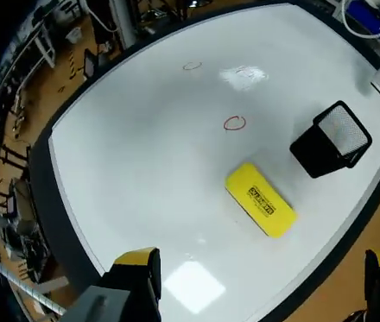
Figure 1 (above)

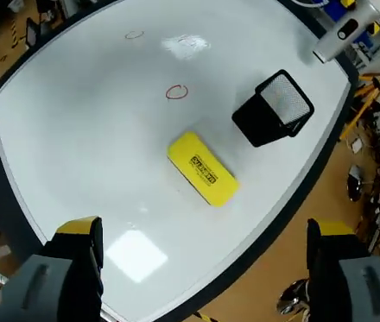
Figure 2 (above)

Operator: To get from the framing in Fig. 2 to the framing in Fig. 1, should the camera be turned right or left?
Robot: left
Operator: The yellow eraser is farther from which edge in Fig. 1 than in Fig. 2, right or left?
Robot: left
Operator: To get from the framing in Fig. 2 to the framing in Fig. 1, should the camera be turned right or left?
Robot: left
